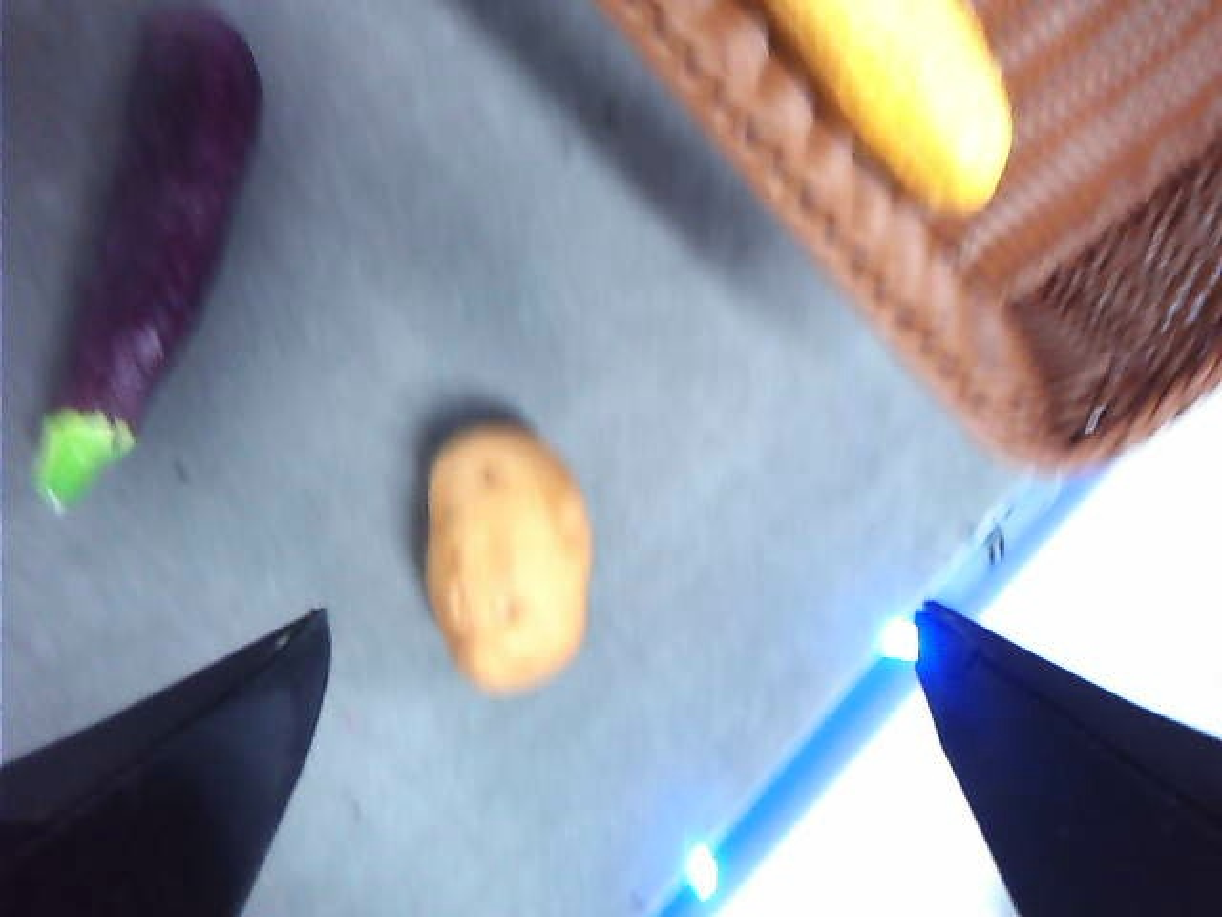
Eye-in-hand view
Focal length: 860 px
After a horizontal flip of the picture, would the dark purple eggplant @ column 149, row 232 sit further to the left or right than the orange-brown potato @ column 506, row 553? Right.
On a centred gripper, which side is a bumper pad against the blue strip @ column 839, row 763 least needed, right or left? Left.
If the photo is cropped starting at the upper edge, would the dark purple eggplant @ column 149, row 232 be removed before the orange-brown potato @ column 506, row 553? Yes.
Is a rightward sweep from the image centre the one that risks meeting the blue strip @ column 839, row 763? Yes.
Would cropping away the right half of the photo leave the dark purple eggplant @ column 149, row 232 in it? Yes.
